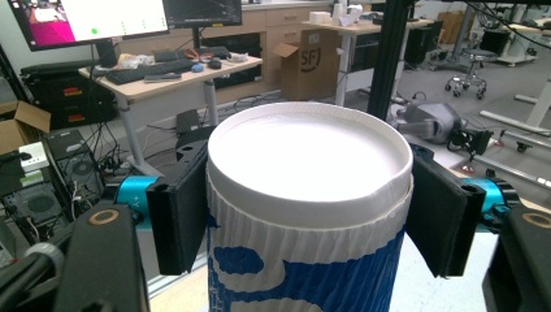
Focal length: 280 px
**Question:** Work out how far point <504, 99> is from point <280, 95>. In m, please. Reply in plain English.
**Answer:** It comes to 2.3 m.

**Question:** Which sits closer to the camera, point <451, 30> or point <504, 99>, in this frame? Reply in plain English.
**Answer:** The nearer one is point <504, 99>.

**Question:** Please verify whether the lens is less than 0.77 m from point <31, 133>. Yes or no?
**Answer:** no

**Question:** Depth estimate for point <280, 95>, please. In m, please. Reply in plain English.
**Answer:** I'd say 2.9 m.

